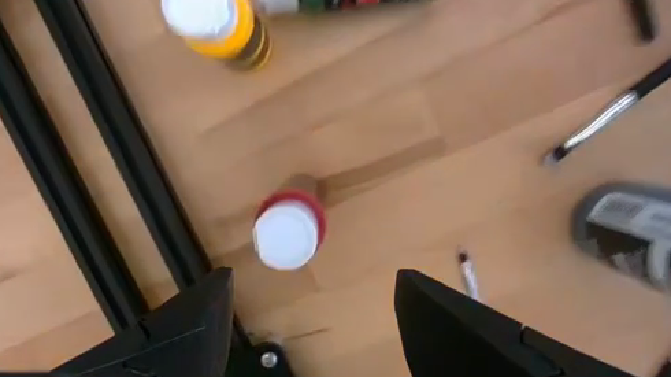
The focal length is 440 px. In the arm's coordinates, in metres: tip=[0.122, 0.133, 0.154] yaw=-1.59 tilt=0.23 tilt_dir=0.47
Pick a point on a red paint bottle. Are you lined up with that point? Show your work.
Red paint bottle: pixel (289, 230)
Where the gripper would land: (318, 231)
Offset right in the picture ≈ -0.012 m
Offset up in the picture ≈ 0.000 m
Picture right, in the arm's axes = (cos(yaw), sin(yaw)) = (cos(-1.59), sin(-1.59)) = (-0.019, -1.000)
Picture up, in the arm's axes = (-sin(yaw), cos(yaw)) = (1.000, -0.019)
Move = offset right × picture right + offset up × picture up = -0.012 × (-0.019, -1.000) + 0.000 × (1.000, -0.019) = (0.000, 0.012) m
Goal = tip + move = (0.122, 0.133) + (0.000, 0.012) = (0.122, 0.145) m
Distance to move = √(0.000² + 0.012²) = 0.012 m
Lined up (within 0.02 m)? 0.012 < 0.02, so yes
